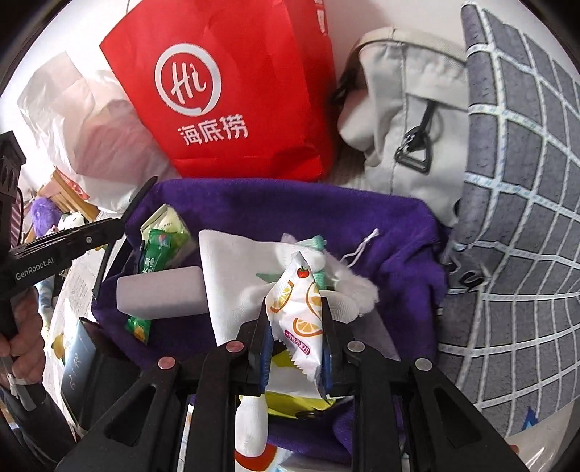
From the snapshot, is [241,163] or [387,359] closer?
[387,359]

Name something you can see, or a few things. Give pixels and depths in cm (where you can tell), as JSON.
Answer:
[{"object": "grey checked cloth", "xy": [514, 217]}, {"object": "pale grey block", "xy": [163, 294], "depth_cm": 14.7}, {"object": "white tissue", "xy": [236, 275], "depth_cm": 12.7}, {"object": "orange-print sachet", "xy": [300, 316], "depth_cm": 9.4}, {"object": "grey backpack", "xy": [405, 120], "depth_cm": 14.9}]

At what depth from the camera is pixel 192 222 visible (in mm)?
253

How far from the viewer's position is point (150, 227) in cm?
23.1

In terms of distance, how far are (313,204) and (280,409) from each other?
0.174 meters

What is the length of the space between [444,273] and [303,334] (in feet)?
0.357

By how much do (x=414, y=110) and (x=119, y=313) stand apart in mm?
366

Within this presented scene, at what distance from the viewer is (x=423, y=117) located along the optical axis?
135mm

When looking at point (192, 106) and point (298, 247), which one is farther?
point (192, 106)

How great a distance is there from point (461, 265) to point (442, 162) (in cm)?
8.6

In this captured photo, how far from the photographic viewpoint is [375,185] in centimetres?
21.1

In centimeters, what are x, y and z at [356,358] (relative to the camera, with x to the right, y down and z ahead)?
(2.2, 3.9, 7.0)

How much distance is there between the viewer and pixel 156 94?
0.168 metres

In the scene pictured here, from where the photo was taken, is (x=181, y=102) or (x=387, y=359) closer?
(x=387, y=359)

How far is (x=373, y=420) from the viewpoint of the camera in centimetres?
4.4

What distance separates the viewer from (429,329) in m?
0.122

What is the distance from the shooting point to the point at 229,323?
116 millimetres

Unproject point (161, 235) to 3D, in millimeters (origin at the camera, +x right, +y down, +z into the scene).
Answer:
(-148, -12, 217)
